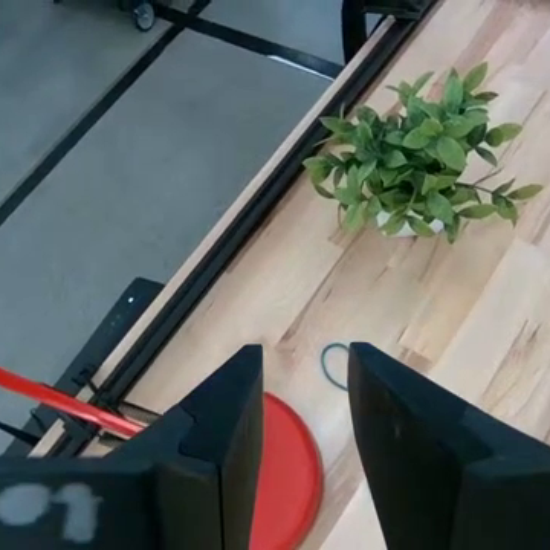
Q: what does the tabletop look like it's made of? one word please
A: wood
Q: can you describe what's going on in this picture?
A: a dark gripper is reaching over a light wooden tabletop with a leafy green plant, a round red object and a small teal loop on it. a red bar or handle comes in from the left near the table's edge. past the edge there's a grey floor with black lines on it.
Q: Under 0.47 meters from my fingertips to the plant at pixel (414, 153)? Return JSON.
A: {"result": true}
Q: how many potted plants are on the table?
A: there is one potted plant on the table.
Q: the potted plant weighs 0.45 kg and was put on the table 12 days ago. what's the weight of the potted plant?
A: 0.45 kg
